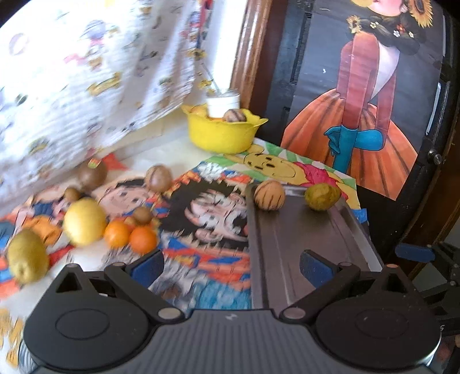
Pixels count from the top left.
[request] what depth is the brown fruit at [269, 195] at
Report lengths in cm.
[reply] 33.5 centimetres.
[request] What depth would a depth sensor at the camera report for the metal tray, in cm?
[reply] 30.2 centimetres from the camera.
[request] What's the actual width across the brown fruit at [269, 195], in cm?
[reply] It measures about 5.1 centimetres.
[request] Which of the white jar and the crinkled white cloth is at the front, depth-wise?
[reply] The nearer one is the crinkled white cloth.
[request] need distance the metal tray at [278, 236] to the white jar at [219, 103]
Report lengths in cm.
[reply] Around 32.9 centimetres, point to point.
